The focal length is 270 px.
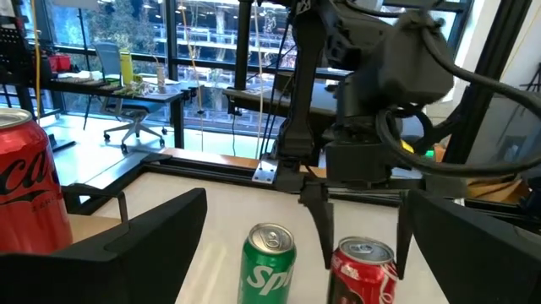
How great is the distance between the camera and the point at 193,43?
3.213 m

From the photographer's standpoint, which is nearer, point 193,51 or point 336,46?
point 336,46

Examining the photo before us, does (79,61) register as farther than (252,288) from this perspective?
Yes

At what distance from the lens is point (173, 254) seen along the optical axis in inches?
3.19

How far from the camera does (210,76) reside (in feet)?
10.687

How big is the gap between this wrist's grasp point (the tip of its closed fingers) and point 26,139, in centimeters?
19.4

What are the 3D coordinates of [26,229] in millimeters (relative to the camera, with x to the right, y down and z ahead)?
(-174, 52, 191)

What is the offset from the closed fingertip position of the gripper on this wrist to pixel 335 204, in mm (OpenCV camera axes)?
(133, 96, 522)

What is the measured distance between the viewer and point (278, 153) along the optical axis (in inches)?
25.63

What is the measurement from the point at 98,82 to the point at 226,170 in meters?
1.770

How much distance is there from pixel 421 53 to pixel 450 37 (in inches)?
137.03

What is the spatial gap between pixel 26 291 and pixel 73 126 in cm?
399.4

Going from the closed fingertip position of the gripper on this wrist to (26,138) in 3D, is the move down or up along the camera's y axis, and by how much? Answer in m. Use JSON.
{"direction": "up", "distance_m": 0.030}

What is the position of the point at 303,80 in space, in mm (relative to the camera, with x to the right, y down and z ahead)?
(65, -155, 573)

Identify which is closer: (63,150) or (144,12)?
(63,150)

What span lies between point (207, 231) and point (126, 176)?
10.60 inches

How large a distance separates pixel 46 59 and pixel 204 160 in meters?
1.883

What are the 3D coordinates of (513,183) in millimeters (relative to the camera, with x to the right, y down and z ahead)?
(878, 105, 989)

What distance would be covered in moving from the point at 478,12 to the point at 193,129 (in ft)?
10.323

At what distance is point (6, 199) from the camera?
6.98 inches

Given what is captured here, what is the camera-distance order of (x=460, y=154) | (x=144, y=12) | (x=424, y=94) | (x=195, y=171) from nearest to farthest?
(x=424, y=94)
(x=460, y=154)
(x=195, y=171)
(x=144, y=12)

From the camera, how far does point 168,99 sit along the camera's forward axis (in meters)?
1.886

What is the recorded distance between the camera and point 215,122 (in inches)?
132.45

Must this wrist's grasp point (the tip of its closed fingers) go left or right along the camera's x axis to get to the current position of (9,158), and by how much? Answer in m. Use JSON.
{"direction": "left", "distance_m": 0.179}

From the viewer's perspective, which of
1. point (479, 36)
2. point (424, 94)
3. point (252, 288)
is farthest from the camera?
point (479, 36)

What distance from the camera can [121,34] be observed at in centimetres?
311.3

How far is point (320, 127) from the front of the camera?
3.146 feet
